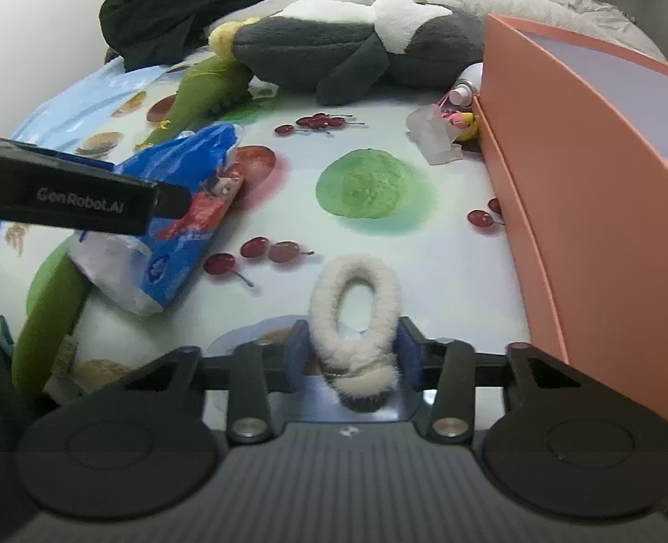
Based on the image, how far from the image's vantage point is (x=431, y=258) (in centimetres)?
20.4

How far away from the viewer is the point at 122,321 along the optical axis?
193 millimetres

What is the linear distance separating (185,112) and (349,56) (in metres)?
0.182

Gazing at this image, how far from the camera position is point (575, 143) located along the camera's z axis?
116 mm

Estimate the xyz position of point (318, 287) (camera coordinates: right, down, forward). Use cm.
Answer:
(-0.8, 0.8, 17.5)

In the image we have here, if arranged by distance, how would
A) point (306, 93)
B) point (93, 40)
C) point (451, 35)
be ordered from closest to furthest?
point (451, 35) < point (306, 93) < point (93, 40)

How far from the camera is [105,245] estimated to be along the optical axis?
6.82 inches

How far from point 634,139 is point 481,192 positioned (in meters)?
0.169

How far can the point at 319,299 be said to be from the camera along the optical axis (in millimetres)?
165

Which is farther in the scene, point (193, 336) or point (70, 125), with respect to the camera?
point (70, 125)

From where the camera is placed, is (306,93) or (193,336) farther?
(306,93)

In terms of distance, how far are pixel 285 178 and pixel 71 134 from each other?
43.9cm

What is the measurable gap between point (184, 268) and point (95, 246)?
0.063 m

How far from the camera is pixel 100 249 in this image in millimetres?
175

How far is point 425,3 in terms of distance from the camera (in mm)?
297

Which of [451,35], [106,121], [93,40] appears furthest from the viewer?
[93,40]

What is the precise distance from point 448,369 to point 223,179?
7.23 inches

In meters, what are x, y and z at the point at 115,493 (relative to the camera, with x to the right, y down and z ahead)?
(-0.034, 0.035, 0.037)

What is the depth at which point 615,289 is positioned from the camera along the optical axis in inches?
3.55

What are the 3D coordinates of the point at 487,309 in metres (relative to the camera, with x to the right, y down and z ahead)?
(0.085, 0.023, 0.178)

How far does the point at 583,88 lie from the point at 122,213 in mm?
192

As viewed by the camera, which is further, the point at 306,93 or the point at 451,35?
the point at 306,93

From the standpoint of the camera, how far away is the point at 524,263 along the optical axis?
0.176m
